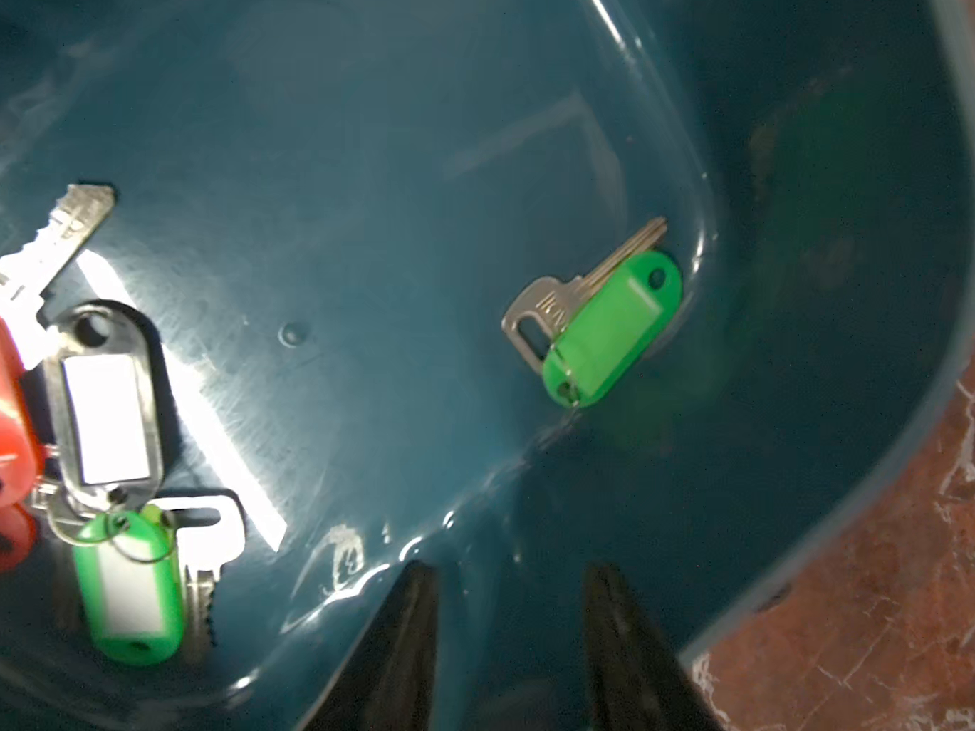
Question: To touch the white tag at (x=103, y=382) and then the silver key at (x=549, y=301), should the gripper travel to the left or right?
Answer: right

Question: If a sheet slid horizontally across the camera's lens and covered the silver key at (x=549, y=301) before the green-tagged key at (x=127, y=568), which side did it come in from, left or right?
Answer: right

